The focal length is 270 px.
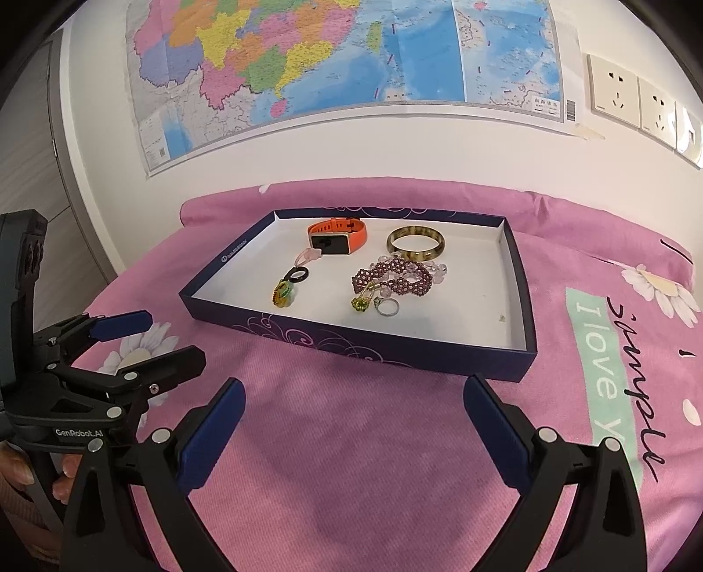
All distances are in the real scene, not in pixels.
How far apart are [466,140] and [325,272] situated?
9.99 inches

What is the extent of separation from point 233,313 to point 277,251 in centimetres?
13.2

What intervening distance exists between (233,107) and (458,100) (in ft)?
1.22

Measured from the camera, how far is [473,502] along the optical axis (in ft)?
0.33

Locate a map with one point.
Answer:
(330,57)

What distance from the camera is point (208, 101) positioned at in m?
0.35

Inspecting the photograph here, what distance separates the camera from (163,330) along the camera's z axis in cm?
23.6

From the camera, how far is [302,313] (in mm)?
225

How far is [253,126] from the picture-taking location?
36.8 cm

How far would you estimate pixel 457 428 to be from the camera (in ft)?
0.44

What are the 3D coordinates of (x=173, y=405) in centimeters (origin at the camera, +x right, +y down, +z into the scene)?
(-14.0, 7.9, 16.6)

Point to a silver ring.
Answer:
(388,306)

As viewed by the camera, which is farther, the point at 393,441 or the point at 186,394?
the point at 186,394

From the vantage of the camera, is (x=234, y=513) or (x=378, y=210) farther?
(x=378, y=210)

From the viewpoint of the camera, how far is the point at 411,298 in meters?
0.22

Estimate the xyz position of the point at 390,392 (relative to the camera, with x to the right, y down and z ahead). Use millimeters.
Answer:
(24, 55, 161)

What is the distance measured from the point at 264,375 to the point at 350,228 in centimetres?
20.8

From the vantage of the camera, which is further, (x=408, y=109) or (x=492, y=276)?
(x=408, y=109)

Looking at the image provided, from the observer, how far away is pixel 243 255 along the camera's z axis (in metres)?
0.30
